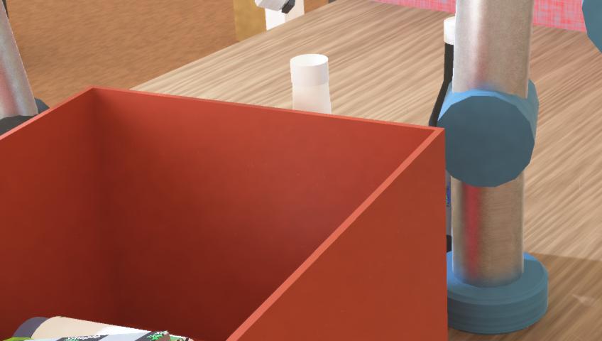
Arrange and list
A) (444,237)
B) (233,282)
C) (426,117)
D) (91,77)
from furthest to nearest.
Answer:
1. (91,77)
2. (426,117)
3. (233,282)
4. (444,237)

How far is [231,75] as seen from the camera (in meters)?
1.636

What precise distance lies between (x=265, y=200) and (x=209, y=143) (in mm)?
62

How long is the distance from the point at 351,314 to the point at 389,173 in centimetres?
16.4

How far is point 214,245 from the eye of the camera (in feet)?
3.153

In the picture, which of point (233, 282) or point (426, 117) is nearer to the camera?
point (233, 282)

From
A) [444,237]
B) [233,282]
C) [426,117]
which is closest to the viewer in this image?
[444,237]

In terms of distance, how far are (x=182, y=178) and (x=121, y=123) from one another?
0.217 ft

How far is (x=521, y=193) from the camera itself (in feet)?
3.205

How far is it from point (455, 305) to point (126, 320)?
0.284 metres

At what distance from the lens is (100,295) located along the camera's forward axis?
100.2cm

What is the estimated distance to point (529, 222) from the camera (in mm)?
1177

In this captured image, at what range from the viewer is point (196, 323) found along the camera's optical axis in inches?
39.51

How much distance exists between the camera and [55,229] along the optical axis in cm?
93.5

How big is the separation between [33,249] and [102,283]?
0.103 meters

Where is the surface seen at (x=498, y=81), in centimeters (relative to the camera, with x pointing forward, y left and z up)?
(92.2, -15.2, 6.9)

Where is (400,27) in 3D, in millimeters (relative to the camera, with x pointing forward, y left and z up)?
(1790, -149, 214)

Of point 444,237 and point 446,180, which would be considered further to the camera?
point 446,180

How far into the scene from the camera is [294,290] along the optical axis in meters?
0.646

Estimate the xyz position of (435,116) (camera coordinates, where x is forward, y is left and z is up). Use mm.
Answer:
(1048, -118, 47)

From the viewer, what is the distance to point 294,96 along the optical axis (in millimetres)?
954

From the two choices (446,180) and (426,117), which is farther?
(426,117)

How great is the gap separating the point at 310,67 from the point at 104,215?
0.703 ft
